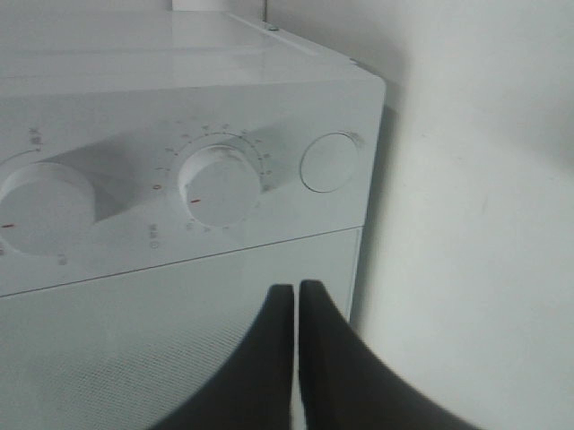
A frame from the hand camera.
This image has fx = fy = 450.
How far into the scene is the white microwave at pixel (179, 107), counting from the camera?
Roughly 20.0 centimetres.
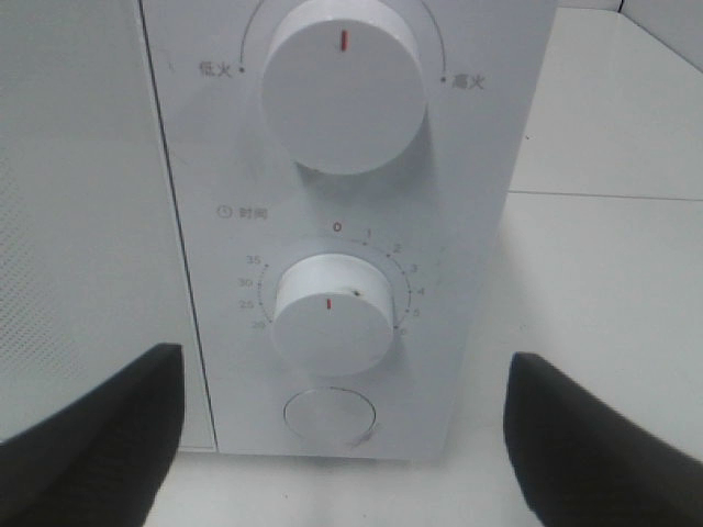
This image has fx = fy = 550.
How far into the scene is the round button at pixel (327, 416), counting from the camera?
Roughly 21.2 centimetres.
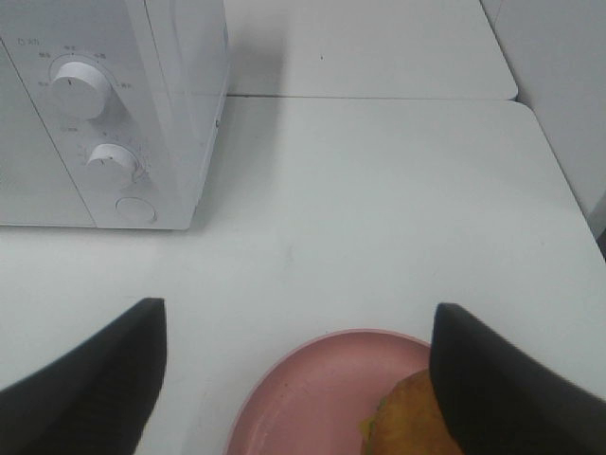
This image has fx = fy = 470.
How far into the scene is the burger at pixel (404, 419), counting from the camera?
Roughly 27.7 centimetres.
